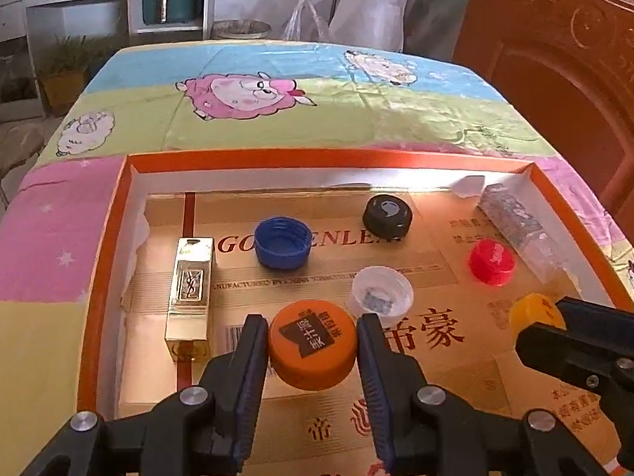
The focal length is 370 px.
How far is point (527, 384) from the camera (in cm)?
16.0
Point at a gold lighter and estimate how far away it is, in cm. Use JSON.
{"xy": [188, 315], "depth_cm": 14.5}
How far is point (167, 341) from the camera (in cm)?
13.5
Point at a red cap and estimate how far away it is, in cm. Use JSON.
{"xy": [490, 258], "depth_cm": 20.3}
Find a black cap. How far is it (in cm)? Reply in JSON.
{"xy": [386, 219], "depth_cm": 21.6}
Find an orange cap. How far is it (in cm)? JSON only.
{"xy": [312, 336], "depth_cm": 11.5}
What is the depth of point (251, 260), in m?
0.20
